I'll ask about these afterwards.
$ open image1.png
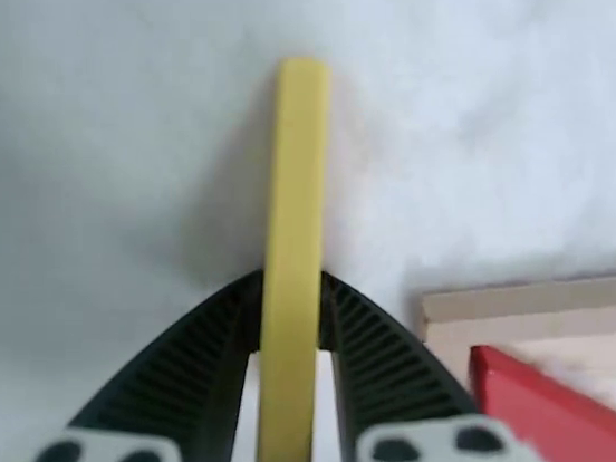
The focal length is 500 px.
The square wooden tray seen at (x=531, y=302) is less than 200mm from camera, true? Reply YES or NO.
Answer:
YES.
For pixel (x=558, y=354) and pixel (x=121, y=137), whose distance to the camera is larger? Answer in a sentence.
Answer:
Pixel (x=558, y=354) is further.
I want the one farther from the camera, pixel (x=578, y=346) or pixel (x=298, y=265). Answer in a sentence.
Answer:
That's pixel (x=578, y=346).
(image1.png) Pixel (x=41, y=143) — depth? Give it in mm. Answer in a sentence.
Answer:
It's roughly 101mm from the lens.
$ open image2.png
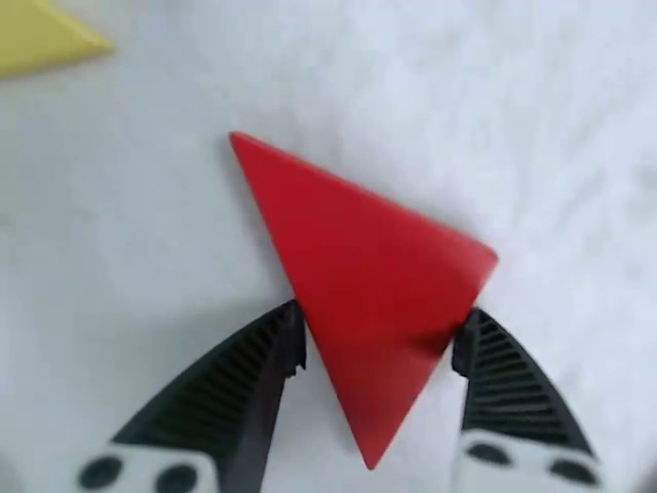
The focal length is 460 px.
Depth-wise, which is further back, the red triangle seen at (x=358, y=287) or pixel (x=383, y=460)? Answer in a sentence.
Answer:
The more distant is pixel (x=383, y=460).
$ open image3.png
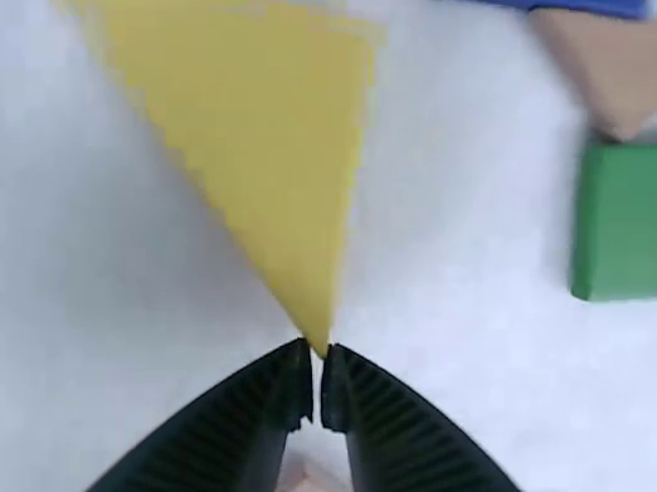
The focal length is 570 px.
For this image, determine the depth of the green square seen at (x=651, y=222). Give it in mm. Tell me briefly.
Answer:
Maybe 147mm.
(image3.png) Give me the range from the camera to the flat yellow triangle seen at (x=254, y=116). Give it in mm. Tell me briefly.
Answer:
Close to 128mm.
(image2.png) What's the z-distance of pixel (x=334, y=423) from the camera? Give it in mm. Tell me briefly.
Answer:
138mm from the camera.
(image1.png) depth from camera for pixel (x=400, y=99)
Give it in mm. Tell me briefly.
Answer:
94mm or so.
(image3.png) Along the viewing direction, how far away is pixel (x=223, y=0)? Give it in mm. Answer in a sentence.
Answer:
Its depth is about 125mm.
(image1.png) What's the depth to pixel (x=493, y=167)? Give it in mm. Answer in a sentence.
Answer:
It's about 103mm away.
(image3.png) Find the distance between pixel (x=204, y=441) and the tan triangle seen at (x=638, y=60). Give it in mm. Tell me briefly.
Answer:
Roughly 131mm.
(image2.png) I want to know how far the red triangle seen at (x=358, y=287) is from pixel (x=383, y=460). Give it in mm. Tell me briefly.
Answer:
Best guess: 60mm.
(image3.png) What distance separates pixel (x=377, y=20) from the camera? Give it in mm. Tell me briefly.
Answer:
Maybe 130mm.
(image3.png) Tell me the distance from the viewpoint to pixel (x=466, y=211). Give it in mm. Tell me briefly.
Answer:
Close to 142mm.
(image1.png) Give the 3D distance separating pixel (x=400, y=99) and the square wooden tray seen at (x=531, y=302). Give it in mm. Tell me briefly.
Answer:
Approximately 60mm.
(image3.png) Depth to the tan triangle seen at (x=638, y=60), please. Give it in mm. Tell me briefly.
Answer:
Around 138mm.
